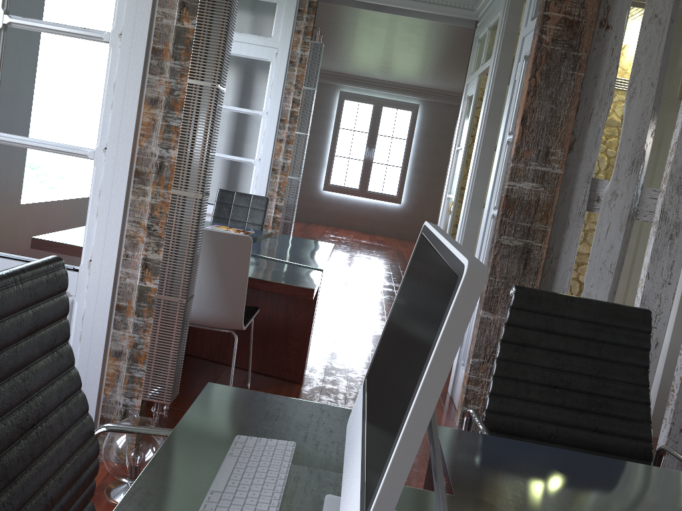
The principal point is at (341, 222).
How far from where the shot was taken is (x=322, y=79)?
11565mm

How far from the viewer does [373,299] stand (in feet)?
19.4

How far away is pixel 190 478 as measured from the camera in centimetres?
99

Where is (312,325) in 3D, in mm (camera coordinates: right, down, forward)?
(-165, 585, 3364)

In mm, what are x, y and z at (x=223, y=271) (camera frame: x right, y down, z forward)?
(-513, 215, 2576)

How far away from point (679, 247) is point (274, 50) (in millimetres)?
3936

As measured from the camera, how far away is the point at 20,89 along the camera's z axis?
2191 mm

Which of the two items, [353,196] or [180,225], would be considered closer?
[180,225]

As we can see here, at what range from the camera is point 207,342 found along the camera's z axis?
3512 mm

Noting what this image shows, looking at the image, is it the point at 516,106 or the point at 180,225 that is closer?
the point at 180,225

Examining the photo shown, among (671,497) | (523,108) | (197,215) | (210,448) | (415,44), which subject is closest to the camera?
(210,448)

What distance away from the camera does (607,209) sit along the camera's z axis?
6.72 feet

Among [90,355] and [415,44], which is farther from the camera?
[415,44]

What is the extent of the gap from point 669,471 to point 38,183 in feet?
7.23

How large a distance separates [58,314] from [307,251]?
2933mm

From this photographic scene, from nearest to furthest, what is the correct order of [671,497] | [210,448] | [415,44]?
[210,448]
[671,497]
[415,44]

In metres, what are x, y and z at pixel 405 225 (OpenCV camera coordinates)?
(1.30, 0.05, 11.83)

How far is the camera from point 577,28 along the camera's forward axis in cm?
196

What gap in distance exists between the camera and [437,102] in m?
11.6

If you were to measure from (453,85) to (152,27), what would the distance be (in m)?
9.06

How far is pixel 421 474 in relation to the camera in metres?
2.62

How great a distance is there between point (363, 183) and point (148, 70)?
959 cm

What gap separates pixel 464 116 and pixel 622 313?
148 inches
